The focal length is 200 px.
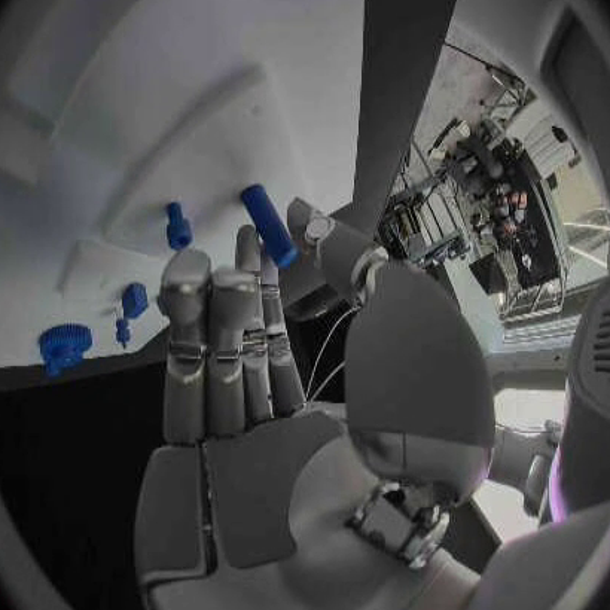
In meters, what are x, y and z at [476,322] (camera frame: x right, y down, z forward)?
(2.866, 0.250, 2.605)

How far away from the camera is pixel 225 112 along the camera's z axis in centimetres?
6.9

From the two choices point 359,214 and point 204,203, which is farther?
point 359,214

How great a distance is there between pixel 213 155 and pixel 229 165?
0.013 meters

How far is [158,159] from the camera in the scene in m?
0.069

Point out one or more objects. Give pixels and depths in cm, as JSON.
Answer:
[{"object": "blue cylinder", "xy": [267, 226], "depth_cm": 11.3}]

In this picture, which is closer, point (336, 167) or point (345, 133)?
point (345, 133)

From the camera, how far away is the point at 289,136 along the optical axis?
100mm

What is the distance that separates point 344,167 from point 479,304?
3.725m

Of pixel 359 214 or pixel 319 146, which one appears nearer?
pixel 319 146

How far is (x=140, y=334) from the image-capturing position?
0.232 metres

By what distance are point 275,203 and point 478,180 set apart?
261.1 cm

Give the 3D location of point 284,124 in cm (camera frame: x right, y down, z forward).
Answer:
(-1.1, -7.9, 9.2)

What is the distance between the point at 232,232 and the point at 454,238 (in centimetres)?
145.8

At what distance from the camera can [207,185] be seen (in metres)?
0.099

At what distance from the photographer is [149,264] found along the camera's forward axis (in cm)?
12.8

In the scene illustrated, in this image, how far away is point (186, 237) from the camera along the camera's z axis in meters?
0.093

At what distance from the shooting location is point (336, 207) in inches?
8.27
